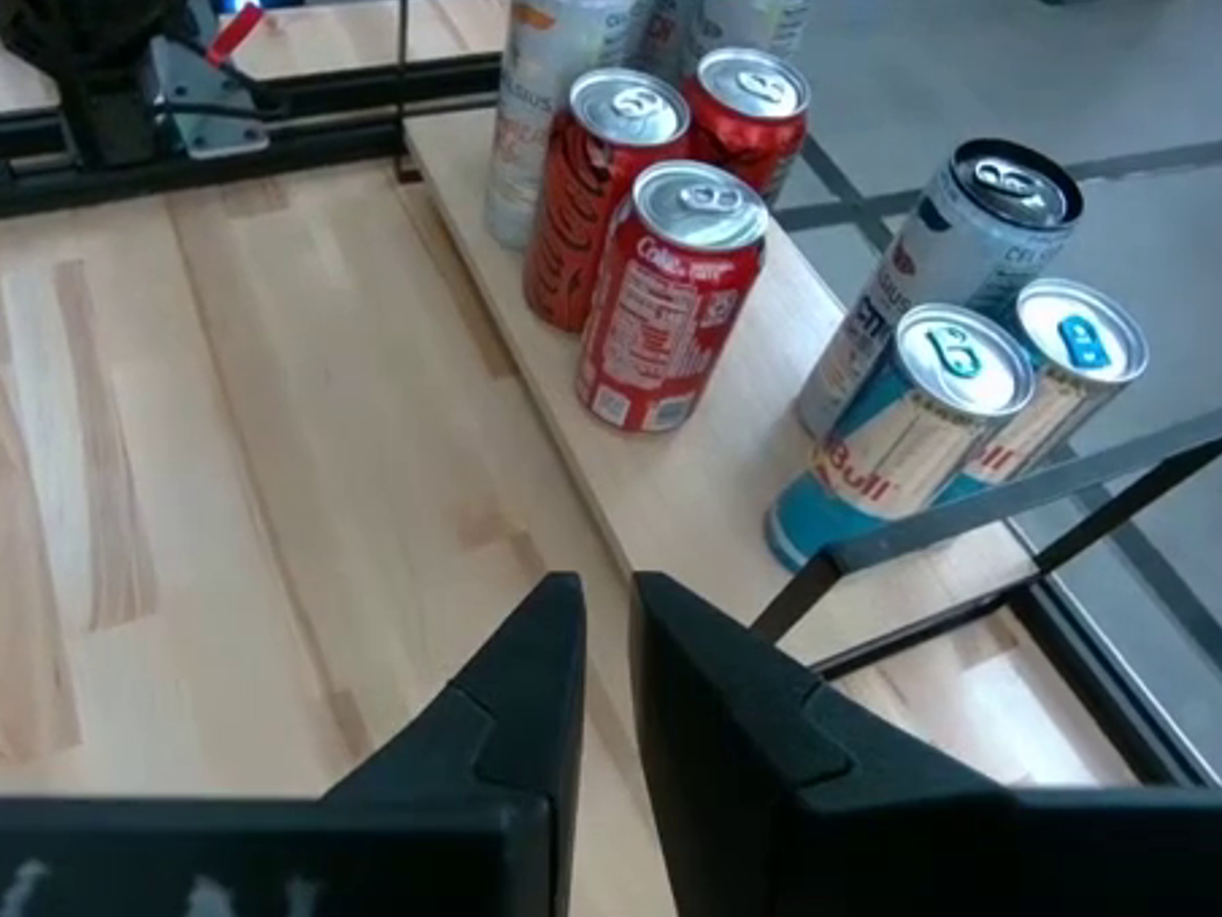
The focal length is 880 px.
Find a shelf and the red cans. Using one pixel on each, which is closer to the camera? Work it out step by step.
Shelf: pixel (706, 501), depth ≈ 42.7 cm
Red cans: pixel (666, 293), depth ≈ 35.9 cm
Comparison: 35.9 < 42.7
Answer: red cans
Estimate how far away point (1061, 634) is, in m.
0.451
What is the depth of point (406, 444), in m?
0.473
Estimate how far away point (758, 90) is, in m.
0.412
